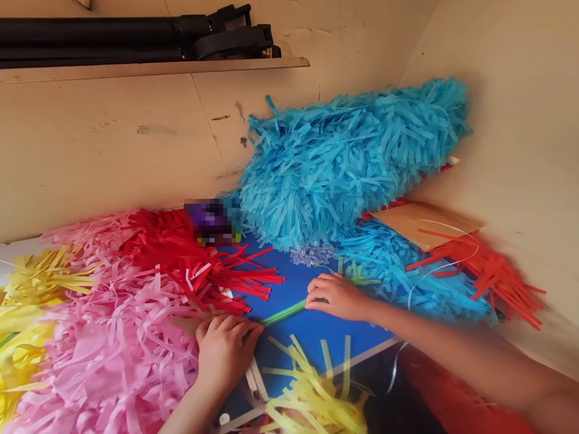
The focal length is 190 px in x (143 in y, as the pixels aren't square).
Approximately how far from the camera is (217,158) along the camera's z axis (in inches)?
19.44

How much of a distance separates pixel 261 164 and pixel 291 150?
9.1 centimetres

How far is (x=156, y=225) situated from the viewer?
500 mm

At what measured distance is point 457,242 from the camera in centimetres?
47.6

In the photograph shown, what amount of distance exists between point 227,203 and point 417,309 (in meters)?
0.549

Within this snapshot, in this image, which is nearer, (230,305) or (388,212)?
(230,305)

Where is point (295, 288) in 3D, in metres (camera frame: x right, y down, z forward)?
(0.013, 0.204, 0.409)

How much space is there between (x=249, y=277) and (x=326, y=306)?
0.176 meters

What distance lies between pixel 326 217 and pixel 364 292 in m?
0.228

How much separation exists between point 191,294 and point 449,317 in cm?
49.5

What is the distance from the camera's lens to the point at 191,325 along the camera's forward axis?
0.335 m

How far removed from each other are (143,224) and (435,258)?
73.3 centimetres

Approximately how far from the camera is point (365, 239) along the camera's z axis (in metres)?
0.488

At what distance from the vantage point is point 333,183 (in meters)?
0.417

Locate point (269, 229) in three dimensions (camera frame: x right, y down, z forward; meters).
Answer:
(-0.053, 0.044, 0.486)

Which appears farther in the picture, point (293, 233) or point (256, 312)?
point (293, 233)

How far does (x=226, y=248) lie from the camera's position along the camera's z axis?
0.490m

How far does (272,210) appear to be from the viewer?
458 millimetres

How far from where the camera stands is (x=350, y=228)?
1.658ft

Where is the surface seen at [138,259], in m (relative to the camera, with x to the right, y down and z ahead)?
(-0.328, 0.123, 0.399)
